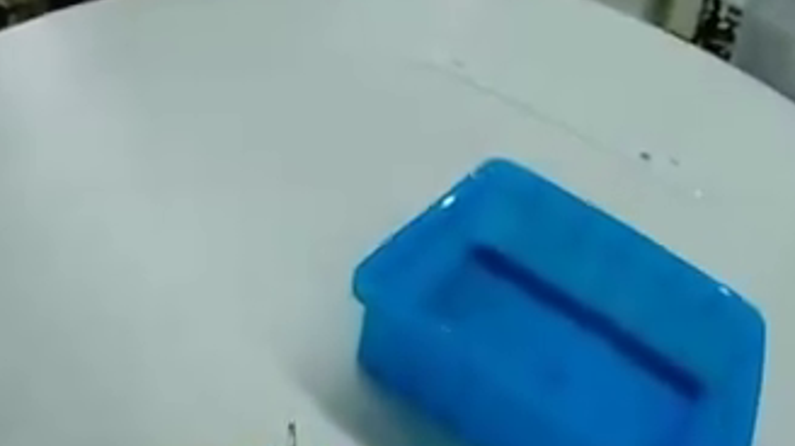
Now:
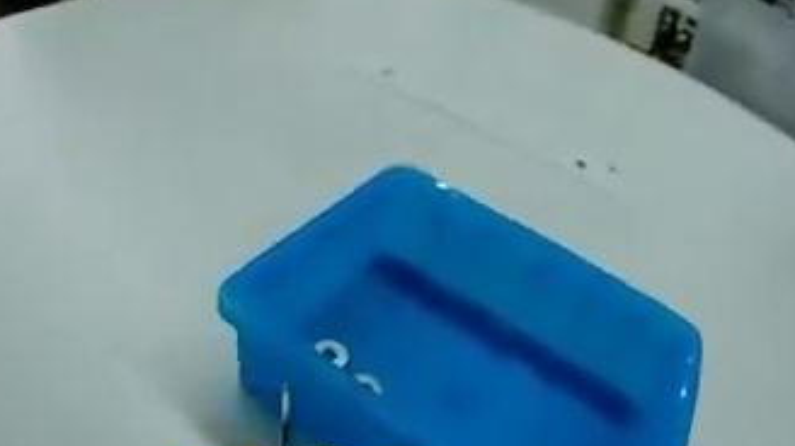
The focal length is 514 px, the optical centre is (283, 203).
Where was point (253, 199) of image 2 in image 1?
[348, 189]
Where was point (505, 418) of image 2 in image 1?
[595, 394]
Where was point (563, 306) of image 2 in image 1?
[645, 290]
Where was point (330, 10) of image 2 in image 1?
[393, 1]
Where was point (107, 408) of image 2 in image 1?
[229, 393]
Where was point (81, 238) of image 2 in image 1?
[183, 228]
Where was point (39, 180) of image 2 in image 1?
[131, 170]
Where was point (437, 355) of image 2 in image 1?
[533, 336]
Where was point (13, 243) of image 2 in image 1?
[112, 233]
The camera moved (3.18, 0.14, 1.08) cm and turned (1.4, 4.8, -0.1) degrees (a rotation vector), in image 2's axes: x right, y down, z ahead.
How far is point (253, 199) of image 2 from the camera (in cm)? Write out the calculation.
In image 1: (348, 189)
Lens distortion: small
Without the rotation = (348, 189) rotated by (-1.4, -4.8, 0.1) degrees = (305, 202)
Disparity in x = 305 - 253 = 52 px
Pixels from centre = 305 - 283 = 22 px
Depth = (focal length * move right - pixels from centre * move ahead) / disparity = (514 * 3.18 - 22 * 1.08) / 52 = (1634.52 - 23.76) / 52 = 1610.76 / 52 = 31.0 cm
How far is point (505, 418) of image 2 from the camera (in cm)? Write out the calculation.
In image 1: (595, 394)
Lens distortion: too large to triangulate
Depth by eye ~ 18.7 cm
